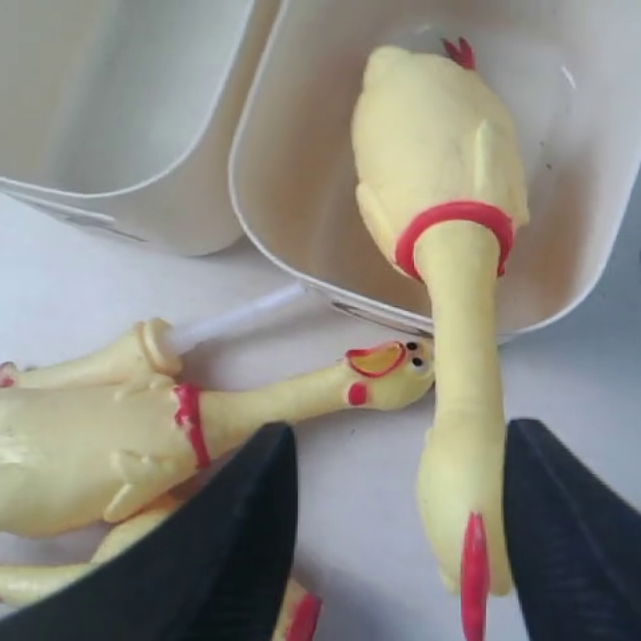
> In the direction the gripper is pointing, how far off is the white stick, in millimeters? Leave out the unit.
279
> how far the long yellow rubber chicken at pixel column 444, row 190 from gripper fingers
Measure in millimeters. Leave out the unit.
188
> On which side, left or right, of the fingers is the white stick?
left
